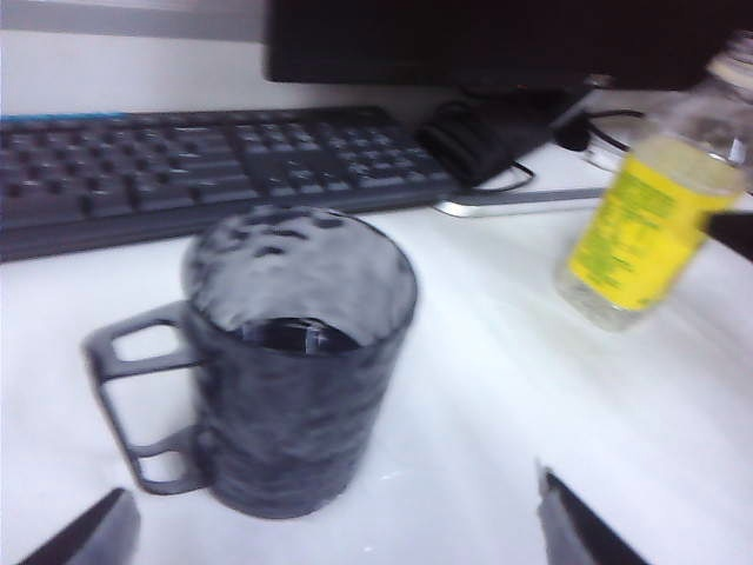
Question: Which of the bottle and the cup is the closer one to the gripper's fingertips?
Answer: cup

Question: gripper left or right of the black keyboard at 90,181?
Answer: right

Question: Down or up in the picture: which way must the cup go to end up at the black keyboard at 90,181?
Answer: up

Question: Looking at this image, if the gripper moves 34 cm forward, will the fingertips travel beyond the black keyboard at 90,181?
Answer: Yep

